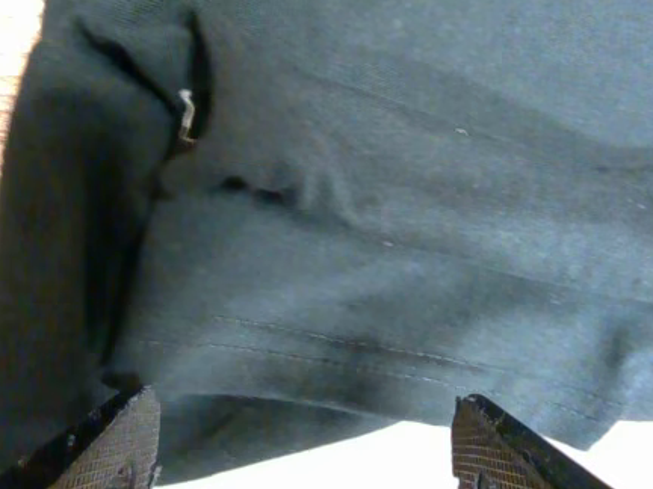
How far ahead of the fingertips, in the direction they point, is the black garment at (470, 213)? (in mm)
roughly 63mm

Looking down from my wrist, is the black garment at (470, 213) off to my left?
no

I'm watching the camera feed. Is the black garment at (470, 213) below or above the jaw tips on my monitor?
above

